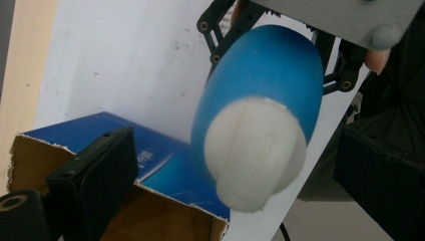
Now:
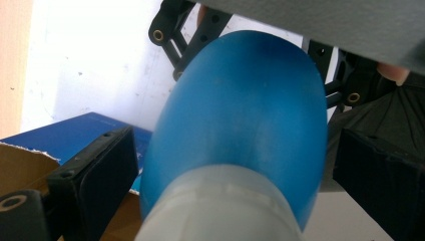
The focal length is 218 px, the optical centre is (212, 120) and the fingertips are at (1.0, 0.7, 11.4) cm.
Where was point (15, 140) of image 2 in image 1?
[36, 134]
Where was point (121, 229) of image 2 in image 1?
[130, 227]
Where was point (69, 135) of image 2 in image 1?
[83, 132]
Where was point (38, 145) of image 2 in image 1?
[58, 139]
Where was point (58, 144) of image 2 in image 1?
[74, 140]
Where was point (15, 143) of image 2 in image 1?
[37, 136]
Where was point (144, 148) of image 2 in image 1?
[156, 148]
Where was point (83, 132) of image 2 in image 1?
[97, 130]
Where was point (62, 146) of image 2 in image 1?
[78, 142]
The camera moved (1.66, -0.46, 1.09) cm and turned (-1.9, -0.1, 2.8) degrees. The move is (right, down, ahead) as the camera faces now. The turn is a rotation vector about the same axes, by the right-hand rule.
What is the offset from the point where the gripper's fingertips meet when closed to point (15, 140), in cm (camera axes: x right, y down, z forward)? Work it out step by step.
In image 1: (36, 134)
Lens distortion: small
Without the rotation = (36, 134) rotated by (1.9, 0.1, -2.8) degrees = (38, 135)
Parallax in x = 38 - 15 = 23 px
Pixels from centre = 38 - 212 = -174 px
Depth = (focal length * move right - pixels from centre * move ahead) / parallax = (218 * 1.66 - (-174) * 1.09) / 23 = (361.88 - (-189.66)) / 23 = 551.54 / 23 = 24.0 cm
Right of the camera ≈ -21.9 cm
Down from the camera ≈ 2.1 cm
From the fingertips = (right, down, depth) - fingertips = (-21.9, 2.1, 24.0) - (1.0, 0.7, 11.4) = (-22.9, 1.4, 12.6) cm
Would closing now pinch that exact spot? no
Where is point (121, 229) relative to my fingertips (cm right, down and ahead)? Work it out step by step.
In image 1: (130, 227)
Lens distortion: small
Without the rotation = (130, 227) rotated by (1.9, 0.1, -2.8) degrees = (137, 222)
Parallax in x = 137 - 121 = 16 px
Pixels from centre = 137 - 212 = -75 px
Depth = (focal length * move right - pixels from centre * move ahead) / parallax = (218 * 1.66 - (-75) * 1.09) / 16 = (361.88 - (-81.75)) / 16 = 443.63 / 16 = 27.7 cm
Right of the camera = (x - centre x) * depth / focal length = (121 - 212) * 27.7 / 218 = -11.6 cm
Down from the camera = (y - centre y) * depth / focal length = (229 - 120) * 27.7 / 218 = 13.8 cm
From the fingertips = (right, down, depth) - fingertips = (-11.6, 13.8, 27.7) - (1.0, 0.7, 11.4) = (-12.6, 13.1, 16.3) cm
Would closing now pinch that exact spot? no
